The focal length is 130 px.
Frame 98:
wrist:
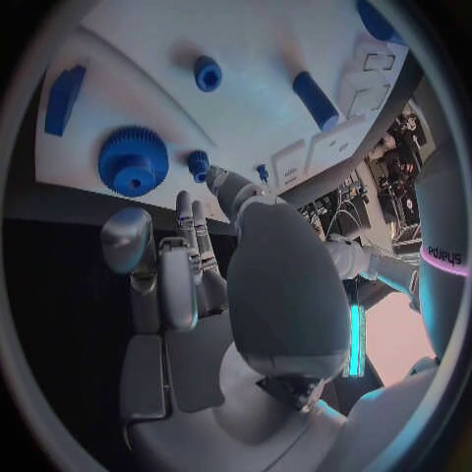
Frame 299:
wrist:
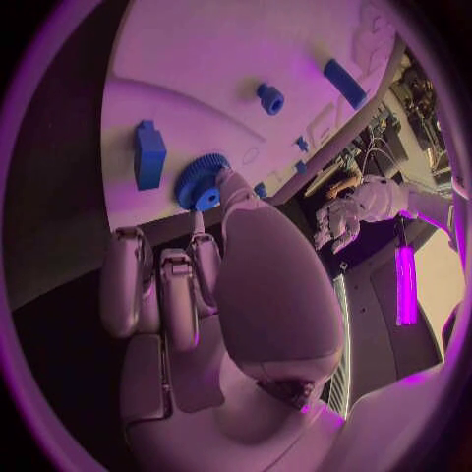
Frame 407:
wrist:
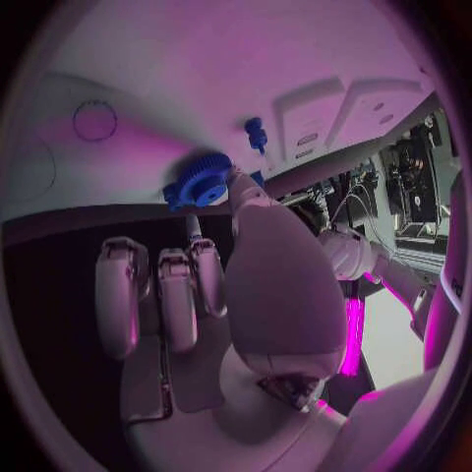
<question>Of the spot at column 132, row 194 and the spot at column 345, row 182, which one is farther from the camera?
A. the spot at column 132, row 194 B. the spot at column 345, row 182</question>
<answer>B.</answer>
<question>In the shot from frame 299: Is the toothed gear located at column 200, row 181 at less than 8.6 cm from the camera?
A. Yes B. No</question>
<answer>B.</answer>
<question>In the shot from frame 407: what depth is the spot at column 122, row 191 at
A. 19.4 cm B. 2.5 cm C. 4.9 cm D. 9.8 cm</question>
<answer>D.</answer>
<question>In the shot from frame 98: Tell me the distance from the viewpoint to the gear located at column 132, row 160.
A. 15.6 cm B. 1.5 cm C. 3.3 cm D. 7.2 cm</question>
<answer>D.</answer>
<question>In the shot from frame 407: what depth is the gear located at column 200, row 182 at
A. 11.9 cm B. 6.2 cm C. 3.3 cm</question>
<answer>A.</answer>
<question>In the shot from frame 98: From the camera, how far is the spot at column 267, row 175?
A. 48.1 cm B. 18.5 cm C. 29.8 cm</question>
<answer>B.</answer>
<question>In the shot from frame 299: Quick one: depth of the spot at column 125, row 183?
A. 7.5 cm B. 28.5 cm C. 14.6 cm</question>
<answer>A.</answer>
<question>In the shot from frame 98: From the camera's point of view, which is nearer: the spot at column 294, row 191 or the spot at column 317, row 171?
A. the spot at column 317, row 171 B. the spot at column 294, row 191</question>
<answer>A.</answer>
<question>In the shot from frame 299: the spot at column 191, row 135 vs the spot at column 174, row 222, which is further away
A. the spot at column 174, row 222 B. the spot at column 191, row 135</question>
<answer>A.</answer>
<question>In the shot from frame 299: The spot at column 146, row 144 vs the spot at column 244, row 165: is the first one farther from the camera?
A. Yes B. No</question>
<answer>B.</answer>
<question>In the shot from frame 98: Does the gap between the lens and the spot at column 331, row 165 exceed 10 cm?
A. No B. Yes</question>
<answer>B.</answer>
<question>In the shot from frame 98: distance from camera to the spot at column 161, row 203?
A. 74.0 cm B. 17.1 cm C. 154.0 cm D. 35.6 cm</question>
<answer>B.</answer>
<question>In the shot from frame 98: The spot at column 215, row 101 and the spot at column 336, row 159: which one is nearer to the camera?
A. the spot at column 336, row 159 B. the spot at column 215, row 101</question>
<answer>B.</answer>
